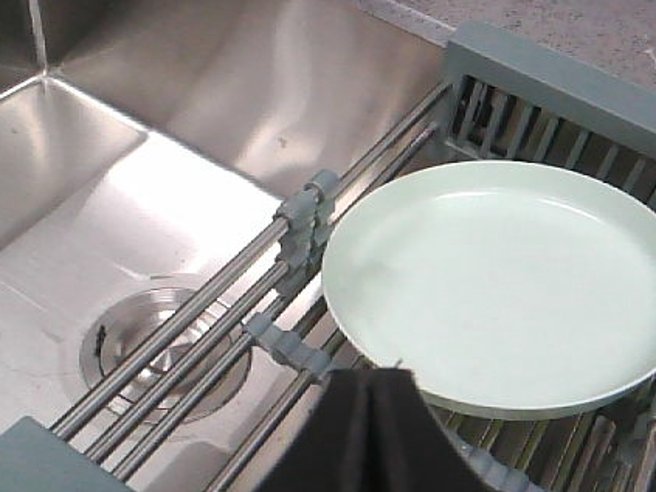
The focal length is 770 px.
1. distance from camera to the pale mint-green plate @ column 512, row 283?
37.7 centimetres
2. Measure how far the drying rack @ column 286, row 346 and the pale mint-green plate @ column 512, row 283 are from each other.
12.0 centimetres
3. quick q: the drying rack @ column 286, row 346 under 20 centimetres from the cam? (yes/no)
no
4. Of the two, the surface at column 366, row 458 and the surface at column 528, row 117, which one is farther back?
the surface at column 528, row 117
5. How far off is the surface at column 509, row 435 from whoever took this picture?
36.9 centimetres
6. Can you tell if the surface at column 543, row 210 is more than 57 centimetres away from the camera? (yes/no)
no
7. For this image, is the surface at column 568, row 399 less than 60 centimetres away from the camera? (yes/no)
yes
